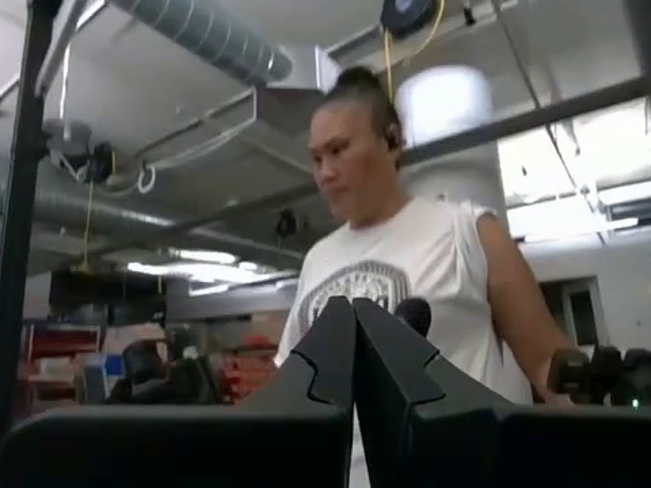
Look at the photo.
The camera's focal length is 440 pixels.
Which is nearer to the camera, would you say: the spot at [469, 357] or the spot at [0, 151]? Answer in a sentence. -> Looking at the spot at [469, 357] and the spot at [0, 151], the camera sits closer to the spot at [469, 357].
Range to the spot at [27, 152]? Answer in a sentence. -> From the look of it, the spot at [27, 152] is 0.78 metres from the camera.
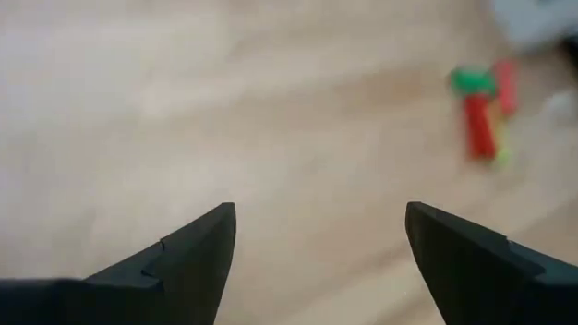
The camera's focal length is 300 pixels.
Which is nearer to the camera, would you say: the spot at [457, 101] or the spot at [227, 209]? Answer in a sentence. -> Looking at the spot at [457, 101] and the spot at [227, 209], the camera sits closer to the spot at [227, 209].
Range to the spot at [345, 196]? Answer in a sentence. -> From the look of it, the spot at [345, 196] is 0.30 metres from the camera.
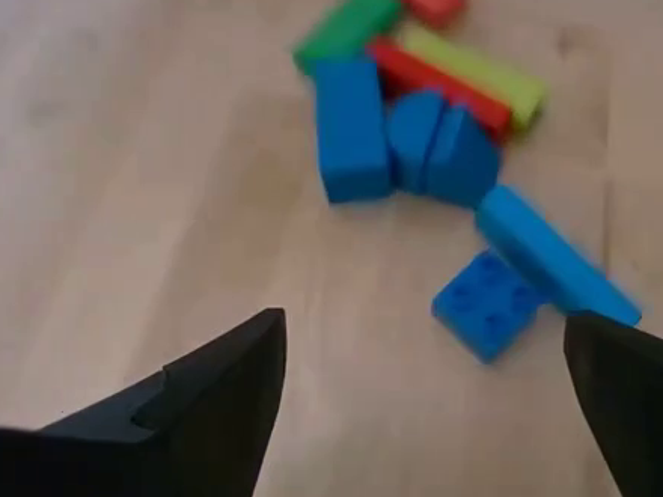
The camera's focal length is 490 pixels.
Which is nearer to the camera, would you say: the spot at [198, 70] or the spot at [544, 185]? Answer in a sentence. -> Looking at the spot at [198, 70] and the spot at [544, 185], the camera sits closer to the spot at [544, 185].
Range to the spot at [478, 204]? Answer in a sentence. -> From the look of it, the spot at [478, 204] is 0.22 metres from the camera.
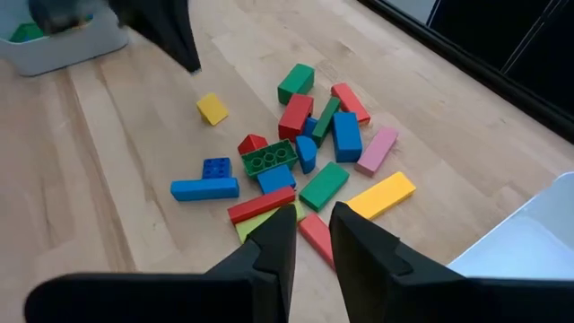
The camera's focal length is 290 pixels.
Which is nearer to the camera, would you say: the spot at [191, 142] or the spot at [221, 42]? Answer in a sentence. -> Looking at the spot at [191, 142] and the spot at [221, 42], the camera sits closer to the spot at [191, 142].
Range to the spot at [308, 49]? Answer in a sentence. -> From the look of it, the spot at [308, 49] is 0.51 metres from the camera.
